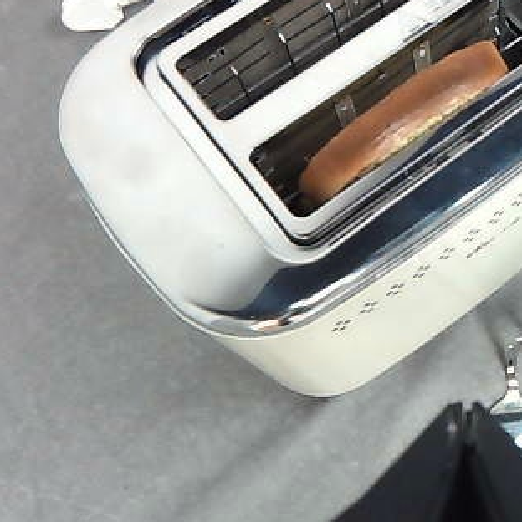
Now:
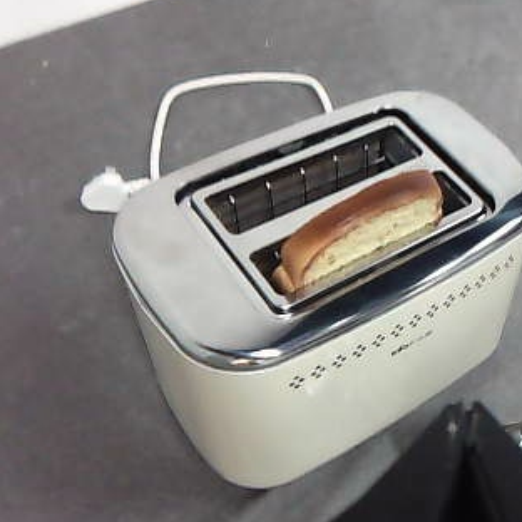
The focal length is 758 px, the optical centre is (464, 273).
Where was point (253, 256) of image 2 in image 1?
[257, 154]
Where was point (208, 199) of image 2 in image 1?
[182, 62]
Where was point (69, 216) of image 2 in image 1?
[55, 42]
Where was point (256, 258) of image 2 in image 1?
[265, 152]
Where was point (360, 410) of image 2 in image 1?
[435, 312]
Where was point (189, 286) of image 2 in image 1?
[172, 215]
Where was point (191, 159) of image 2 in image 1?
out of view
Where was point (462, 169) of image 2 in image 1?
out of view
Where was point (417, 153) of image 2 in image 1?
out of view
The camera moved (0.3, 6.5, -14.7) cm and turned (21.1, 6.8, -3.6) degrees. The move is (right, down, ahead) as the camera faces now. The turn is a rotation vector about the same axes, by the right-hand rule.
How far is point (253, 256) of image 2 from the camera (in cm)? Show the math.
Match in image 1: (257, 154)
Lens distortion: small
Without the rotation = (257, 154) rotated by (-21.1, -6.8, 3.6) degrees = (153, 421)
Disparity in y = 421 - 256 = 165 px
Pixels from centre = 421 - 273 = 148 px
Depth = (focal length * move down - pixels from centre * move ahead) / disparity = (758 * 6.5 - 148 * (-14.7)) / 165 = (4927 - (-2175.6)) / 165 = 7102.6 / 165 = 43.0 cm
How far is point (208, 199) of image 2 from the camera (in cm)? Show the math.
Match in image 1: (182, 62)
Lens distortion: small
Without the rotation = (182, 62) rotated by (-21.1, -6.8, 3.6) degrees = (92, 323)
Disparity in y = 323 - 199 = 124 px
Pixels from centre = 323 - 273 = 50 px
Depth = (focal length * move down - pixels from centre * move ahead) / disparity = (758 * 6.5 - 50 * (-14.7)) / 124 = (4927 - (-735)) / 124 = 5662 / 124 = 45.7 cm
